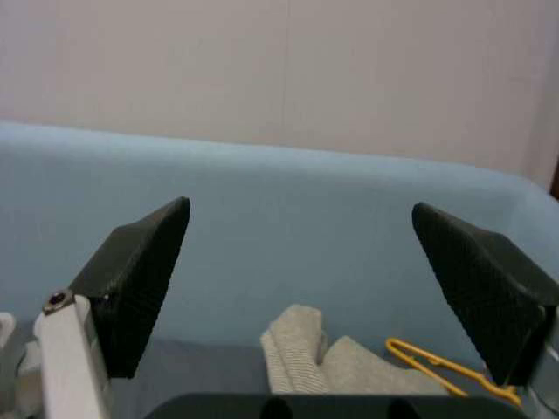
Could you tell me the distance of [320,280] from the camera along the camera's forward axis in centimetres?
68.8

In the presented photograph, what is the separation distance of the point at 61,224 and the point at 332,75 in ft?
2.332

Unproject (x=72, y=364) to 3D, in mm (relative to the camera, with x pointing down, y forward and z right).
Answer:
(25, 61, -45)

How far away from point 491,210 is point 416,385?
1.260 feet

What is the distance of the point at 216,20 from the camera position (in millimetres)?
704

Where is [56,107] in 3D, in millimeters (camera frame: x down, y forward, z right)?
(-201, 724, -567)

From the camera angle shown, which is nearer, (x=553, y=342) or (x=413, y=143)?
(x=553, y=342)

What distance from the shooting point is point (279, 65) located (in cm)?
73.3

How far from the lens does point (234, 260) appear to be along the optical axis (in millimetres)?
671

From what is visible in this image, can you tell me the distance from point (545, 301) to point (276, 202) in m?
0.591

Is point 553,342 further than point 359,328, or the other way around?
point 359,328

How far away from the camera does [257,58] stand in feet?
2.385

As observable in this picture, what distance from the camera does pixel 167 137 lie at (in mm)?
754

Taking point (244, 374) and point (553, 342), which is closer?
point (553, 342)

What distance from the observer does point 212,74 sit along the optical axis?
28.73 inches

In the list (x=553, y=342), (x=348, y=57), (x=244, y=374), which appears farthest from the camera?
(x=348, y=57)

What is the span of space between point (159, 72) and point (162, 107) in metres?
0.067

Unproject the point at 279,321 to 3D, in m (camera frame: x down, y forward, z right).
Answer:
(0.168, 0.576, 0.007)

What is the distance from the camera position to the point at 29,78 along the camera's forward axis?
0.708 m

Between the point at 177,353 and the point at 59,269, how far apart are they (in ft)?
1.065

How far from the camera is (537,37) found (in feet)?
2.466

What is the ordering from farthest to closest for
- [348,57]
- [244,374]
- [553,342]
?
[348,57] → [244,374] → [553,342]

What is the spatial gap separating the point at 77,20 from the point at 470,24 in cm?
99.9
